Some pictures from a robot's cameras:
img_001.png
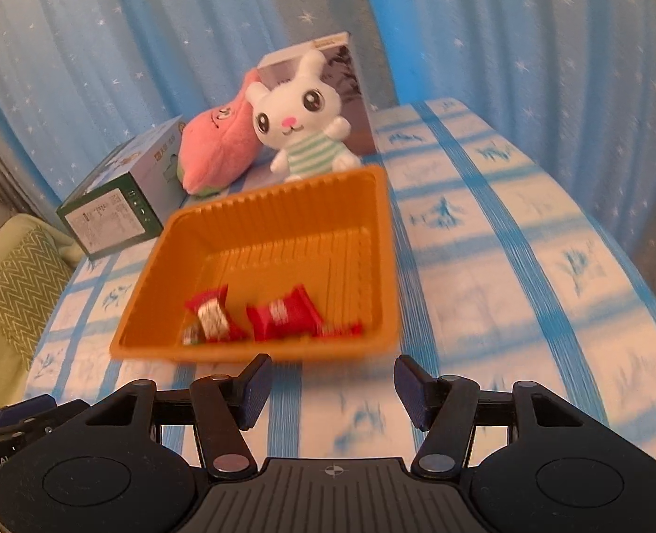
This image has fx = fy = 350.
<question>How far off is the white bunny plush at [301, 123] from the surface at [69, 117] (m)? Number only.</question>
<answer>0.956</answer>
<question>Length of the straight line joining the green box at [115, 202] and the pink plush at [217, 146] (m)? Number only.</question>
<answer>0.196</answer>
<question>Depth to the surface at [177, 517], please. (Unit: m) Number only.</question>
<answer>0.040</answer>
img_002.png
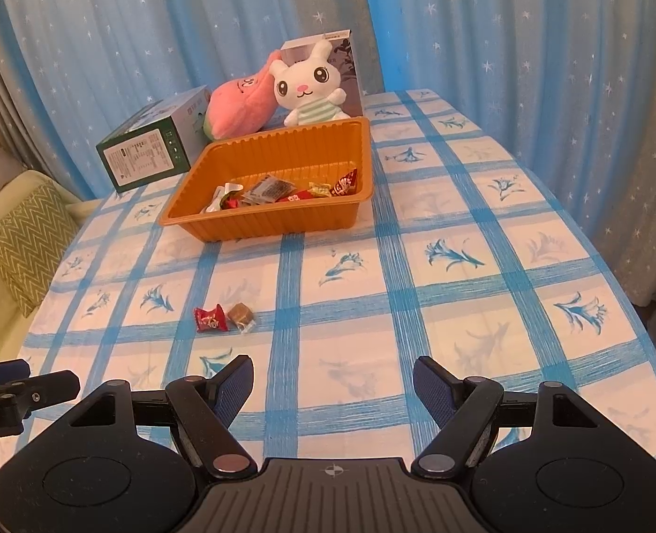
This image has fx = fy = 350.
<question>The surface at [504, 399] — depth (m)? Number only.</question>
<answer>0.082</answer>
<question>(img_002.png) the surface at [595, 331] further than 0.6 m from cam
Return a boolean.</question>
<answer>False</answer>
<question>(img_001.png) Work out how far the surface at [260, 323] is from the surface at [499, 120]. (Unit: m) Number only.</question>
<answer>0.638</answer>
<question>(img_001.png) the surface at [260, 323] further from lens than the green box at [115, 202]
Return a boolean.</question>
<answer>False</answer>
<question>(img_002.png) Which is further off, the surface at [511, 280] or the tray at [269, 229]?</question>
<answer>tray at [269, 229]</answer>
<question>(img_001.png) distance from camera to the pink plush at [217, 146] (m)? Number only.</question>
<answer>0.518</answer>
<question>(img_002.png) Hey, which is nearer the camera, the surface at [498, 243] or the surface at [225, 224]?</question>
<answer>surface at [498, 243]</answer>
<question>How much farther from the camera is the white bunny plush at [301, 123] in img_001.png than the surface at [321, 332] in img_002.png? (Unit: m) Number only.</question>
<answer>0.087</answer>
